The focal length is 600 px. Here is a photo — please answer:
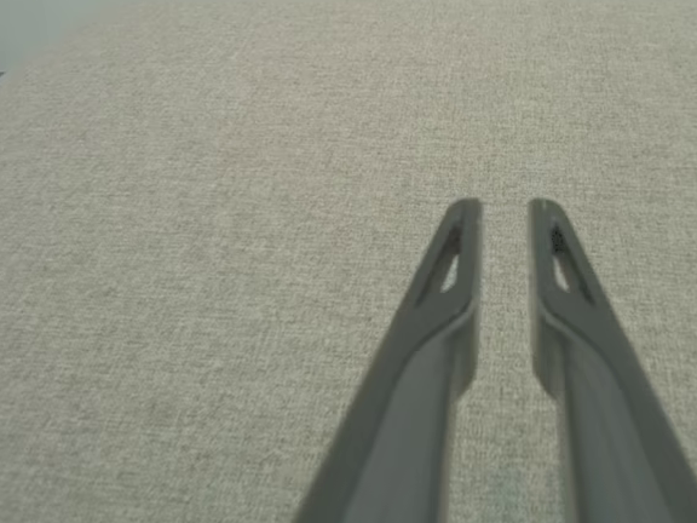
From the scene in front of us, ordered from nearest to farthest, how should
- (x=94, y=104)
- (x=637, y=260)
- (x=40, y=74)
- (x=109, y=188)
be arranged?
(x=637, y=260), (x=109, y=188), (x=94, y=104), (x=40, y=74)

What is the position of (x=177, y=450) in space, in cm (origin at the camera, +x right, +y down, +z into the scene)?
(-4.5, 5.0, 18.2)

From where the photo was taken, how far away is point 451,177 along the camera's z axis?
0.757ft

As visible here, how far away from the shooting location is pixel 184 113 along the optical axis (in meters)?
0.29

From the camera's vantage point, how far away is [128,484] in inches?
7.04

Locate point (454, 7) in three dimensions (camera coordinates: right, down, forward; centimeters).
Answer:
(6.2, -15.5, 34.3)

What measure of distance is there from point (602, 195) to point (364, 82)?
132 millimetres

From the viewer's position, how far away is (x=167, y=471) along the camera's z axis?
17.9 centimetres

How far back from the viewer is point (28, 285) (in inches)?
9.20

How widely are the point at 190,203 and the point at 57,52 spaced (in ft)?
0.67

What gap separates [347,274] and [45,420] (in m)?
0.09

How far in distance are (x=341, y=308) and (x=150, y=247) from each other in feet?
0.26

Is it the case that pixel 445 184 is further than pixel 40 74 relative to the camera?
No

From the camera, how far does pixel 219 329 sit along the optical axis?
20.4cm

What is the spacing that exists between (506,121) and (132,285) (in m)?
0.16

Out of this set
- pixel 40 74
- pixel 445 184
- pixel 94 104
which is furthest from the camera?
pixel 40 74

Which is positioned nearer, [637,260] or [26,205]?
[637,260]

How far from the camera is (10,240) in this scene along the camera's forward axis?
252 mm

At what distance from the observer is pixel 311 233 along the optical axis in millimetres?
224

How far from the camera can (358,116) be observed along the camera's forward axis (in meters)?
0.27

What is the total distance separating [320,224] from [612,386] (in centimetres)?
16.9

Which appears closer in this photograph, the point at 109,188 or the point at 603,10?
the point at 109,188

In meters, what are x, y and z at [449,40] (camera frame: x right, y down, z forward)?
(0.053, -0.120, 0.308)
